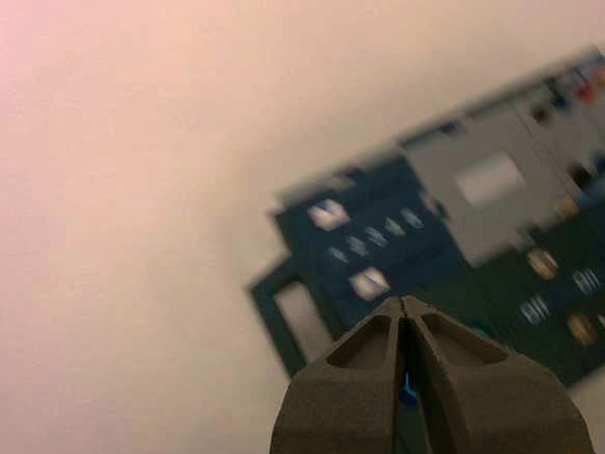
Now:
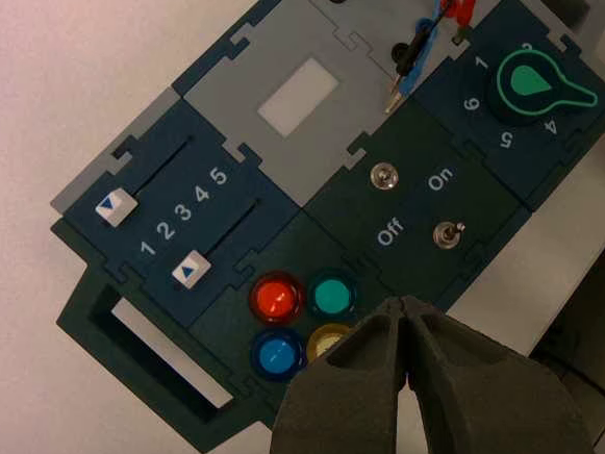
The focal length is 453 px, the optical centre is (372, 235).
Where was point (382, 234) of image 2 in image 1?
[526, 306]
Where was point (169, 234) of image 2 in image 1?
[359, 249]
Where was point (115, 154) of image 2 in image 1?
[338, 175]
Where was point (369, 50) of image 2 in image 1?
[554, 163]
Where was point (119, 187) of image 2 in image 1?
[338, 203]
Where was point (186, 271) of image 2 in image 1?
[369, 282]
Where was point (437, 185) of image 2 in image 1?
[581, 281]
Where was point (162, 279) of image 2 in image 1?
[341, 283]
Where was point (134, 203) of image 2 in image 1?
[348, 220]
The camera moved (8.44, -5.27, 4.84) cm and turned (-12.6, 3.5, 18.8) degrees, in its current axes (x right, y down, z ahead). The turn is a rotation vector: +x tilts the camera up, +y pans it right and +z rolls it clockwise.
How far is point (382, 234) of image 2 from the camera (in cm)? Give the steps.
Same point in image 1: (526, 306)
Lens distortion: small
With the camera's turn undone = (526, 306) rotated by (12.6, -3.5, -18.8) degrees = (495, 159)
Parallax in x = 495 - 382 = 113 px
Pixels from centre = 495 - 372 = 123 px
Depth = (focal length * move right - pixels from centre * move ahead) / parallax = (453 * 8.44 - 123 * 4.84) / 113 = (3823.32 - 595.32) / 113 = 3228 / 113 = 28.6 cm
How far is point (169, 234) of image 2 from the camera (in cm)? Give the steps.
Same point in image 1: (359, 249)
Lens distortion: small
With the camera's turn undone = (359, 249) rotated by (12.6, -3.5, -18.8) degrees = (320, 158)
Parallax in x = 320 - 169 = 151 px
Pixels from centre = 320 - 372 = -52 px
Depth = (focal length * move right - pixels from centre * move ahead) / parallax = (453 * 8.44 - (-52) * 4.84) / 151 = (3823.32 - (-251.68)) / 151 = 4075 / 151 = 27.0 cm
